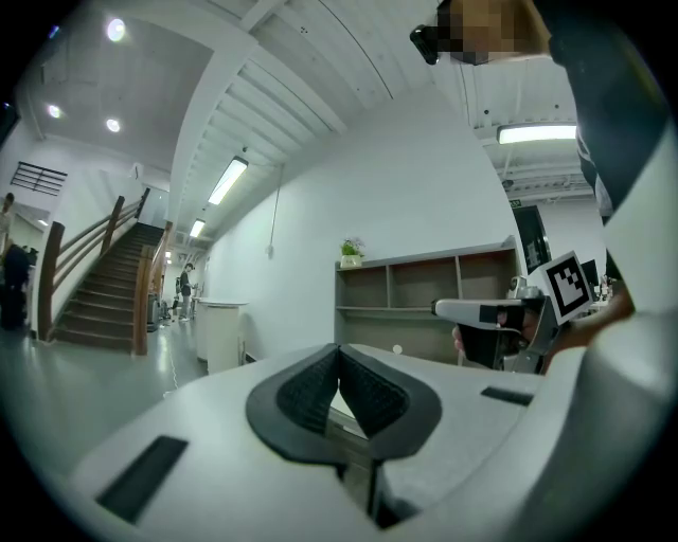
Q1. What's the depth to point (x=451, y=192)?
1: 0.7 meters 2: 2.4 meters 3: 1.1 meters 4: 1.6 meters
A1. 1

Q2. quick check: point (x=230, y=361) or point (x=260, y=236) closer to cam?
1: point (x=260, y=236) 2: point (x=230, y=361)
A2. 2

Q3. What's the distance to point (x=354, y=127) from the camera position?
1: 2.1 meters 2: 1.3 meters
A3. 2

